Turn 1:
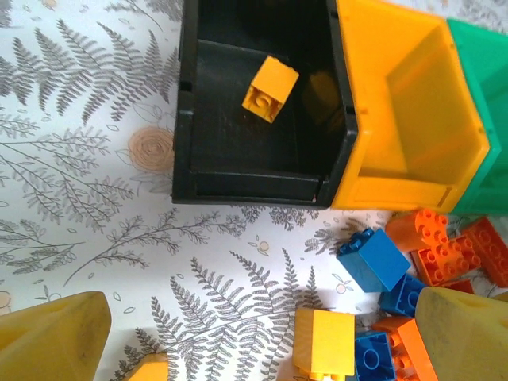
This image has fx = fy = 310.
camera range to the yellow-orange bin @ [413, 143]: 31 cm.
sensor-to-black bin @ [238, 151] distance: 27 cm.
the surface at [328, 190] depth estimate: 23 cm.
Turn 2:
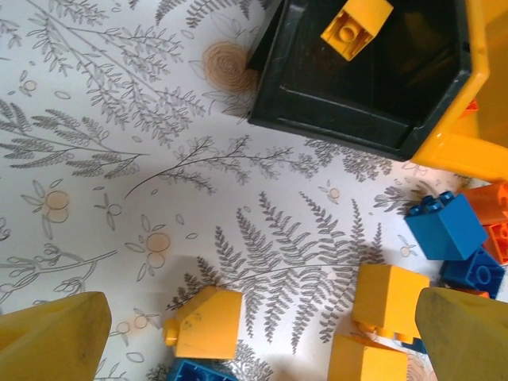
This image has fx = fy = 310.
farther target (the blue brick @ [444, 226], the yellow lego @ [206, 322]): The blue brick.
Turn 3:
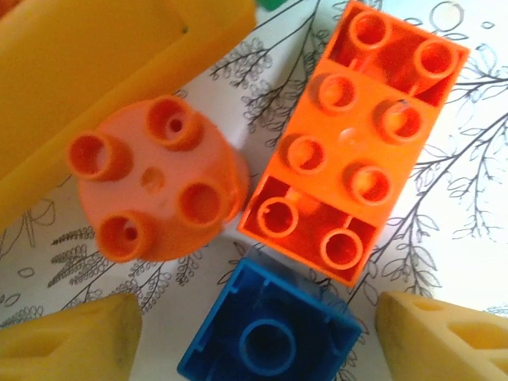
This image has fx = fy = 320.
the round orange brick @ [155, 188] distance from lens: 6 cm.
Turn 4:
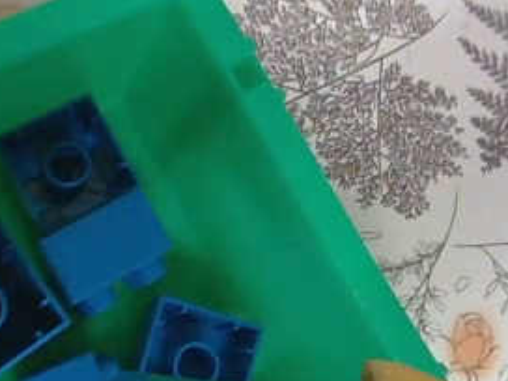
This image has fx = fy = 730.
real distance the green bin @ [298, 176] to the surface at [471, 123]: 14 cm.
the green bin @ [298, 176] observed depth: 17 cm.
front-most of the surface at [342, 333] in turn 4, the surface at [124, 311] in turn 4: The surface at [342, 333] in turn 4.
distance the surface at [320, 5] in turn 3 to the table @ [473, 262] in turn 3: 9 cm.
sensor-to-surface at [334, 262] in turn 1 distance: 26 cm.
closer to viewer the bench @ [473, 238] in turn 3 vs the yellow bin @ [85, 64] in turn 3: The yellow bin.
